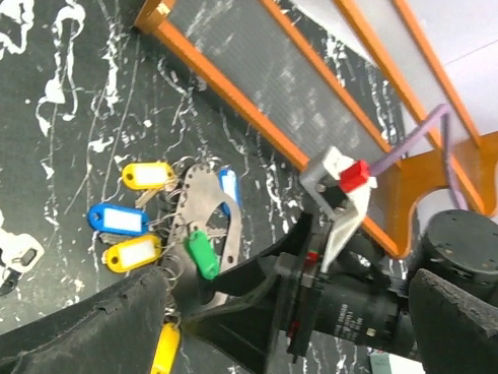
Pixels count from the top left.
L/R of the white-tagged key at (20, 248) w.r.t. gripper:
Left
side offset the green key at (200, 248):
81 mm to the left
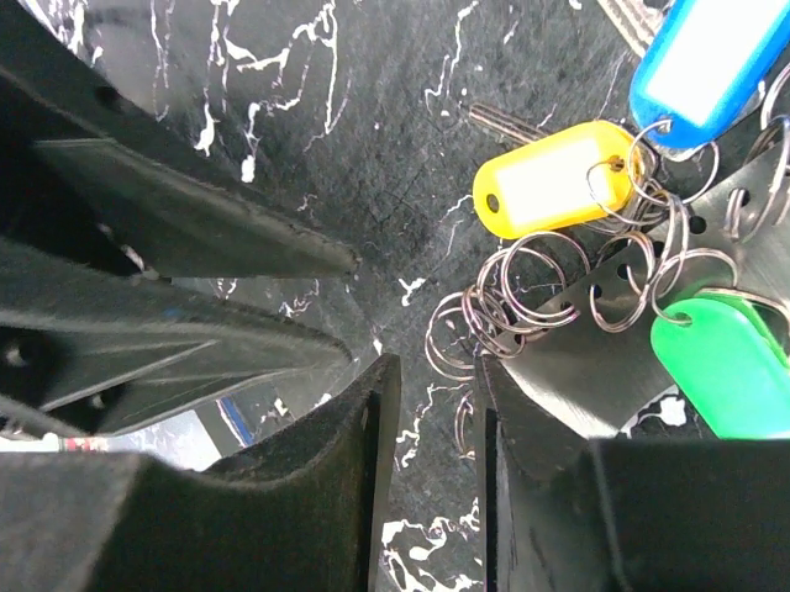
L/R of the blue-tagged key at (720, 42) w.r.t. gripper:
Right
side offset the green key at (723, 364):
63 mm to the right
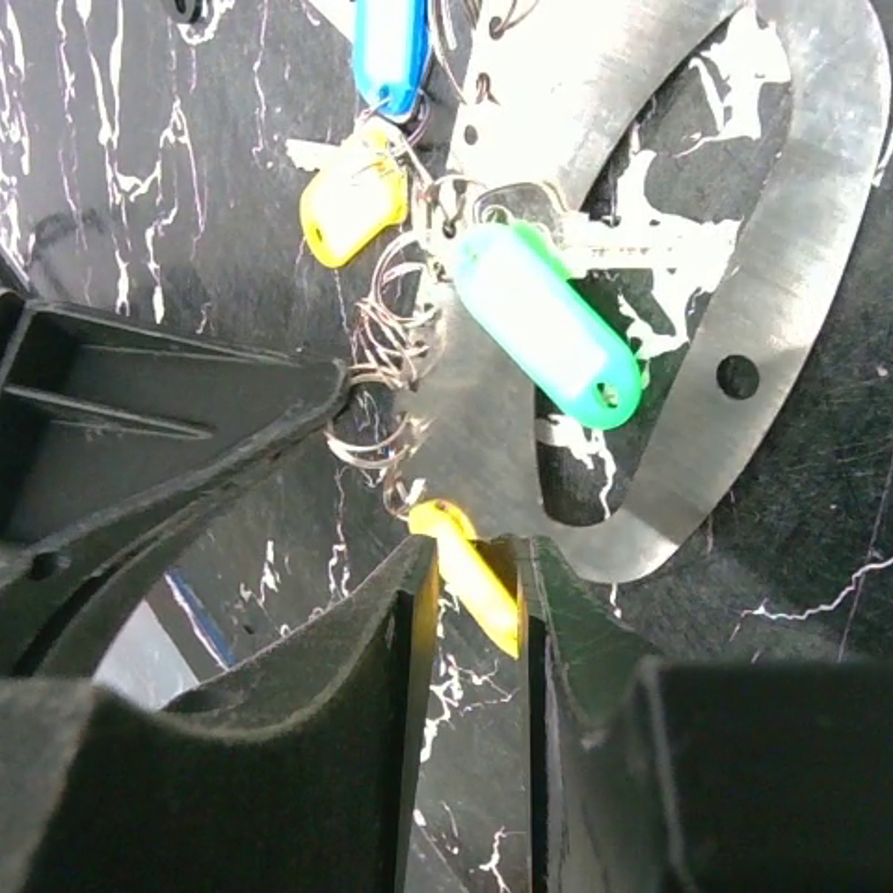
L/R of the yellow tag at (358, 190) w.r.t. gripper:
Left
